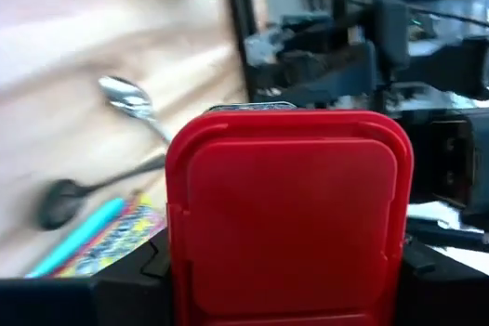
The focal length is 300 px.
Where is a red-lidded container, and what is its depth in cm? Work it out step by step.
Pixel: (289, 178)
Edge pixels: (168, 218), (404, 218)
Apparent span = 404 - 168 = 236 px
Physical span ≈ 5.2 cm
Depth = focal length · physical span / apparent span = 300 · 5.2 / 236 = 6.6 cm
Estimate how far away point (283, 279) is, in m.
0.066
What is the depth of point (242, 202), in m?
0.063
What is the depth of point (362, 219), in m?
0.065
